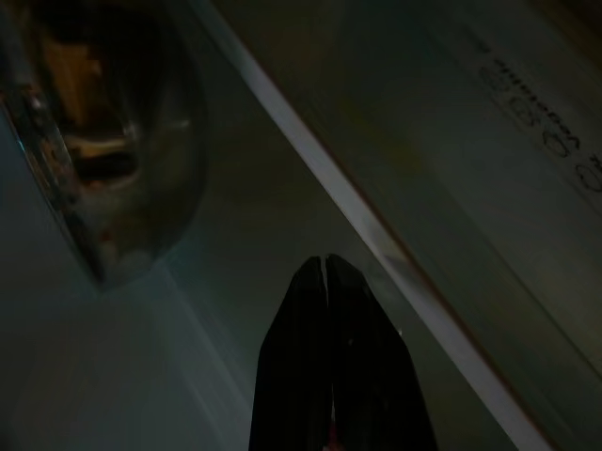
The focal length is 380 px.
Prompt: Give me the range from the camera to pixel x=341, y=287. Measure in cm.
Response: 8.2 cm

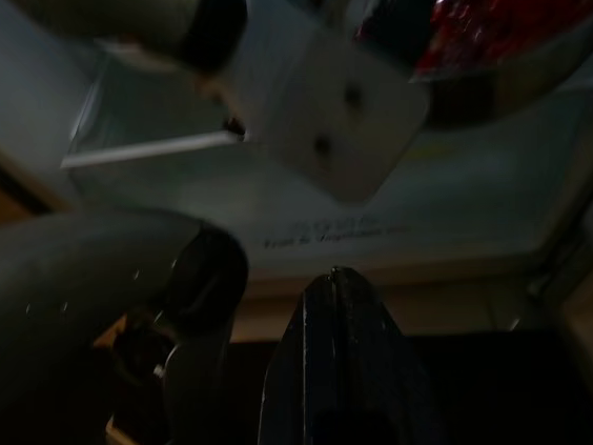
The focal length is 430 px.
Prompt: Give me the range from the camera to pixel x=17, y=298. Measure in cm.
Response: 22.3 cm

